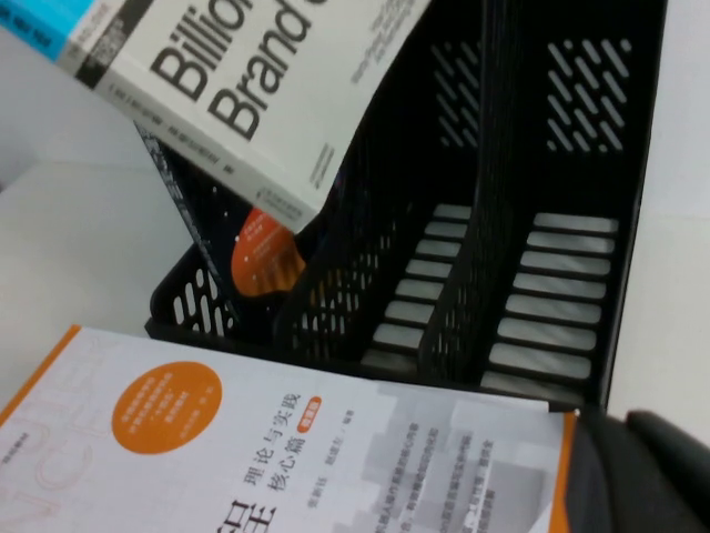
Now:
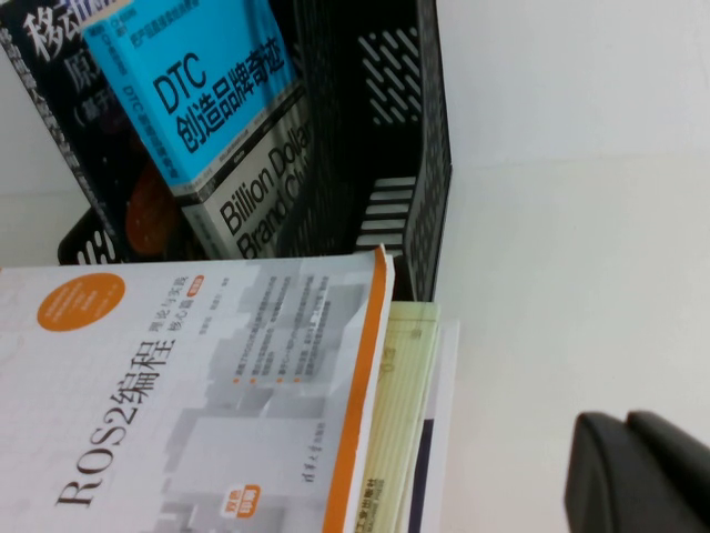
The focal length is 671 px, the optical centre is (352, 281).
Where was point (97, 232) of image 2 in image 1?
[199, 271]
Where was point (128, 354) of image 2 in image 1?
[214, 518]
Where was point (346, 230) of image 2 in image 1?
[494, 287]
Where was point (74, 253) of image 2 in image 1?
[170, 301]
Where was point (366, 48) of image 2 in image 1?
[556, 58]
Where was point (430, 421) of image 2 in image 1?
out of view
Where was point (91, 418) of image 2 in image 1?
out of view
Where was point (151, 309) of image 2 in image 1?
[250, 442]
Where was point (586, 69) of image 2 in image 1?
out of view
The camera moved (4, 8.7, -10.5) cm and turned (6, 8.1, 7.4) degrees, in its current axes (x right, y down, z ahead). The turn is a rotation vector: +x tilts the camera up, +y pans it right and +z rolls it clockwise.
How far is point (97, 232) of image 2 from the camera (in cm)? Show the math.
In image 1: (199, 271)
Lens distortion: small
Without the rotation = (199, 271) rotated by (-6, -8.1, -7.4) degrees = (99, 370)
Shift in y = 370 - 232 = 138 px
Pixels from centre = 370 - 281 = 89 px
Depth = (focal length · move down - pixels from centre · move ahead) / shift = (671 · 8.7 - 89 · (-10.5)) / 138 = (5837.7 - (-934.5)) / 138 = 6772.2 / 138 = 49.1 cm
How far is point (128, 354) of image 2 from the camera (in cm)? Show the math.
In image 1: (214, 518)
Lens distortion: small
Without the rotation = (214, 518) rotated by (-6, -8.1, -7.4) degrees = (142, 635)
Shift in y = 635 - 354 = 281 px
Pixels from centre = 635 - 281 = 354 px
Depth = (focal length · move down - pixels from centre · move ahead) / shift = (671 · 8.7 - 354 · (-10.5)) / 281 = (5837.7 - (-3717)) / 281 = 9554.7 / 281 = 34.0 cm
